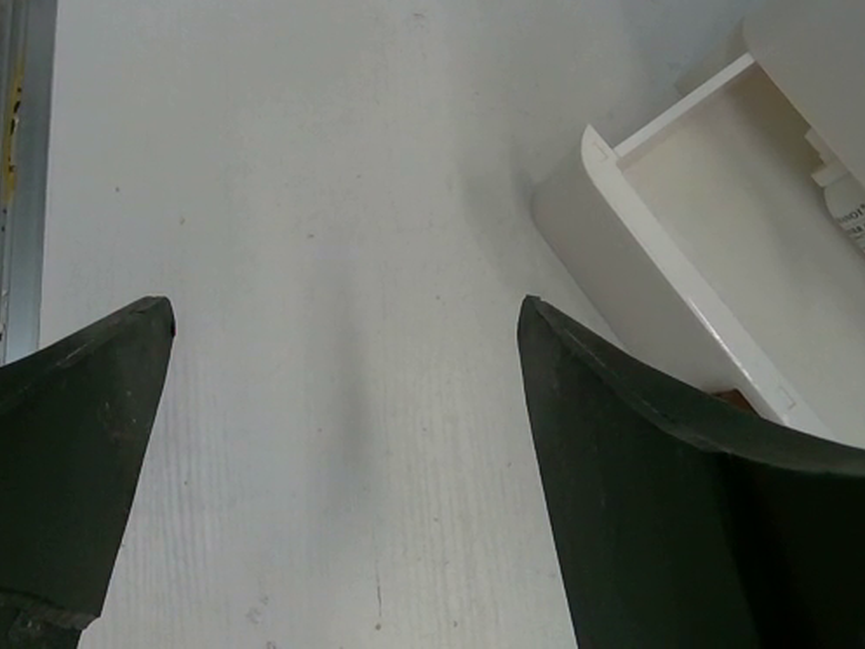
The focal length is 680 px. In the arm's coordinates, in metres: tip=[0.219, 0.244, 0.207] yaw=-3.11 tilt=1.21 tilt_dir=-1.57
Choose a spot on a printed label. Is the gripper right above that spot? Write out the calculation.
Printed label: pixel (860, 223)
Where the gripper would land: (325, 398)
Offset right in the picture ~ 0.261 m
Offset up in the picture ~ 0.084 m
Picture right, in the arm's axes = (cos(yaw), sin(yaw)) = (cos(-3.11), sin(-3.11)) = (-1.000, -0.032)
Picture up, in the arm's axes = (-sin(yaw), cos(yaw)) = (0.032, -1.000)
Move = offset right * picture right + offset up * picture up = 0.261 * (-1.000, -0.032) + 0.084 * (0.032, -1.000) = (-0.258, -0.092) m
New position = tip + move = (0.219, 0.244) + (-0.258, -0.092) = (-0.039, 0.152) m
Length of the move = sqrt((-0.258)**2 + (-0.092)**2) = 0.274 m
Lined up (within 0.02 m)? 0.274 >= 0.02, so no
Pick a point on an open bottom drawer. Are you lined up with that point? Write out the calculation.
Open bottom drawer: pixel (651, 249)
Where the gripper would land: (325, 398)
Offset right in the picture ~ 0.132 m
Offset up in the picture ~ 0.055 m
Picture right, in the arm's axes = (cos(yaw), sin(yaw)) = (cos(-3.11), sin(-3.11)) = (-1.000, -0.032)
Picture up, in the arm's axes = (-sin(yaw), cos(yaw)) = (0.032, -1.000)
Move = offset right * picture right + offset up * picture up = 0.132 * (-1.000, -0.032) + 0.055 * (0.032, -1.000) = (-0.130, -0.059) m
New position = tip + move = (0.219, 0.244) + (-0.130, -0.059) = (0.089, 0.185) m
Length of the move = sqrt((-0.130)**2 + (-0.059)**2) = 0.143 m
Lined up (within 0.02 m)? 0.143 >= 0.02, so no
